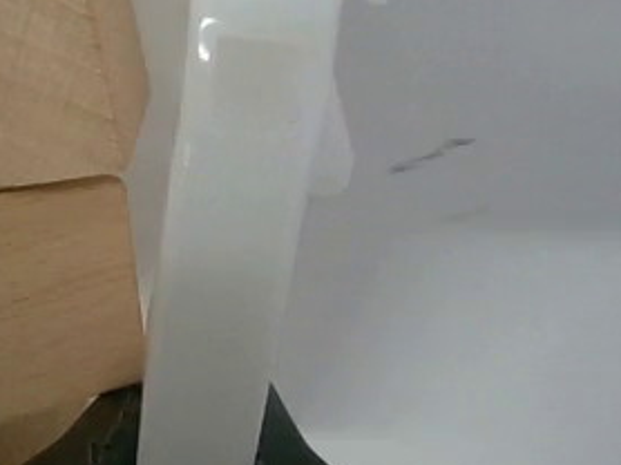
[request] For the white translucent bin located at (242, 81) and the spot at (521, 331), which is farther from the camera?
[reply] spot at (521, 331)
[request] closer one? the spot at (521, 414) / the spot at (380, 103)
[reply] spot at (380, 103)
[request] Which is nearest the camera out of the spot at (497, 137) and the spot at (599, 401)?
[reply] spot at (497, 137)
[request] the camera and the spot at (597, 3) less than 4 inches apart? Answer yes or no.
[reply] No.
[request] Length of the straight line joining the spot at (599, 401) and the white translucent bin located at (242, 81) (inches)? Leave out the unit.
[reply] 7.7
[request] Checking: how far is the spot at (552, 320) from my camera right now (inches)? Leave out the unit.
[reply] 9.0
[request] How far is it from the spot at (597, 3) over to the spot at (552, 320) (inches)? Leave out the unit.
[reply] 3.1
